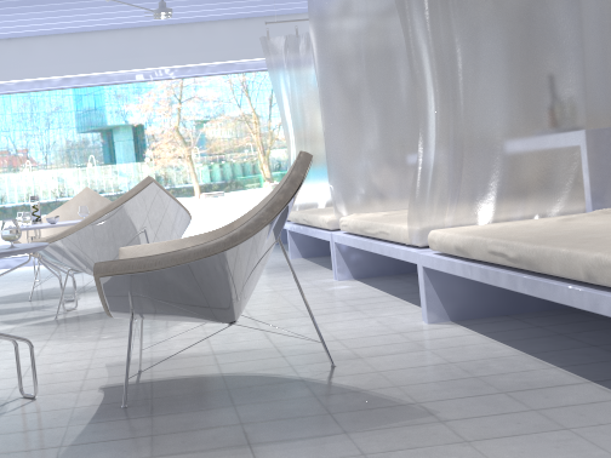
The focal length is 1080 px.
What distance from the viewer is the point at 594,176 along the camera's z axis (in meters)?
4.67

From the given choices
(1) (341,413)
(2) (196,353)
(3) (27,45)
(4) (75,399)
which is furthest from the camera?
(3) (27,45)

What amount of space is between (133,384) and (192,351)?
2.11 feet

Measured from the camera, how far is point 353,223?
6139 mm

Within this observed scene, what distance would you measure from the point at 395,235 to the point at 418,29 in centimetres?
103

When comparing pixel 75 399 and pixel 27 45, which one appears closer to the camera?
pixel 75 399

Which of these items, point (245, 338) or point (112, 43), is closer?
point (245, 338)

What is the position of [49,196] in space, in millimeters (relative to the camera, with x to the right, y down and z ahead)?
(-3169, -396, 13149)

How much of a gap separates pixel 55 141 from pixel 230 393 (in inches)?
403

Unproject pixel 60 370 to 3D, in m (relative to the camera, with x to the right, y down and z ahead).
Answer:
(-0.98, 0.56, 4.24)

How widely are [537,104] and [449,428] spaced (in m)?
2.28

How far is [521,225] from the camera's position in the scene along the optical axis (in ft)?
13.1

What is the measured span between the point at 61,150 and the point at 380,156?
7272mm

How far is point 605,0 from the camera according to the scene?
4.72 meters

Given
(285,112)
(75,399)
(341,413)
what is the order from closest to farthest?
(341,413)
(75,399)
(285,112)

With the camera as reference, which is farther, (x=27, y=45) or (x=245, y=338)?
(x=27, y=45)

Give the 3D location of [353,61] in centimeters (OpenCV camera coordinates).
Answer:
(30, -106, 677)

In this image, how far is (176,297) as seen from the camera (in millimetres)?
3375

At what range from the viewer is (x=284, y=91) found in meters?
8.93

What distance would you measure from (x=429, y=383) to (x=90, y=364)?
5.28 feet

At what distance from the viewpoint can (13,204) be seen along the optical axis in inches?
515

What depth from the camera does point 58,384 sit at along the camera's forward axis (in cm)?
391

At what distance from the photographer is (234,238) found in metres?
3.31
